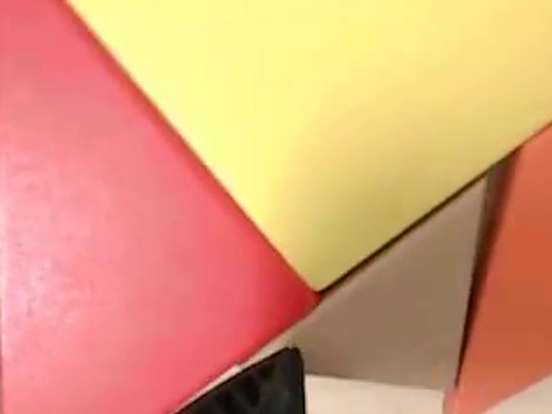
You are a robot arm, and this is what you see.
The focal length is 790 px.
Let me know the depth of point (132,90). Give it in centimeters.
11.9
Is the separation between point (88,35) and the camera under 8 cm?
No
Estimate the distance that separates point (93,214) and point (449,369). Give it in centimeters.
6.2
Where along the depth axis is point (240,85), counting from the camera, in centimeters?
11.7
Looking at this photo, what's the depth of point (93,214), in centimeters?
12.5
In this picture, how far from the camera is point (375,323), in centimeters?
12.8
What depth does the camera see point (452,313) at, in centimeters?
12.5
